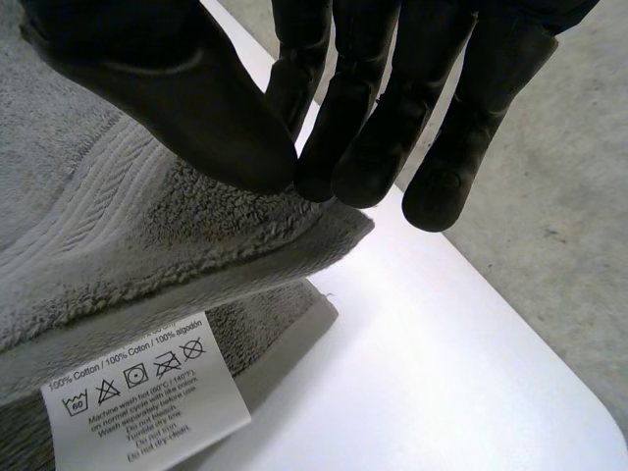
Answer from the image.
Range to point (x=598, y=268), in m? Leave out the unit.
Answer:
0.488
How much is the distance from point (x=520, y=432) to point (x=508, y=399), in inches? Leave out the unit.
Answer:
1.2
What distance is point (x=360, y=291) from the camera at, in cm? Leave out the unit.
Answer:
33.3
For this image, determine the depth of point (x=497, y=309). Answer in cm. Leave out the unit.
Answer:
50.2
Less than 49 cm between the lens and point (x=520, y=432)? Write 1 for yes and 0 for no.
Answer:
1
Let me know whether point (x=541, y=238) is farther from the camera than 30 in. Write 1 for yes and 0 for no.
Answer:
0
